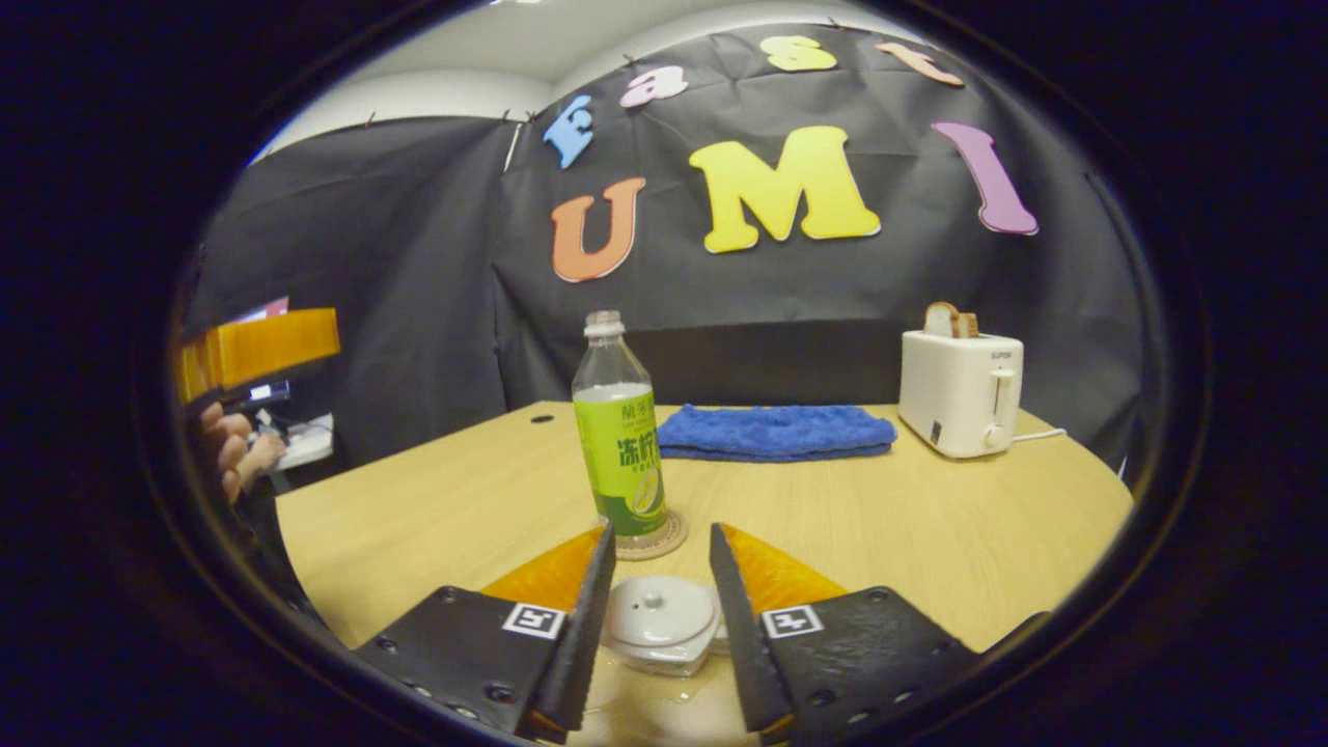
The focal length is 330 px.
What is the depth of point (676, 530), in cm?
26.1
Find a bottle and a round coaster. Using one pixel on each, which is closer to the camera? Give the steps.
Bottle: pixel (610, 385), depth ≈ 21.4 cm
Round coaster: pixel (666, 541), depth ≈ 24.7 cm
Compare the depths: 21.4 < 24.7
Closer to the camera: bottle
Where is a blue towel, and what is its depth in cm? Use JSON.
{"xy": [763, 434], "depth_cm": 44.1}
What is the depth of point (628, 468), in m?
0.22
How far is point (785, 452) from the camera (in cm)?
38.9
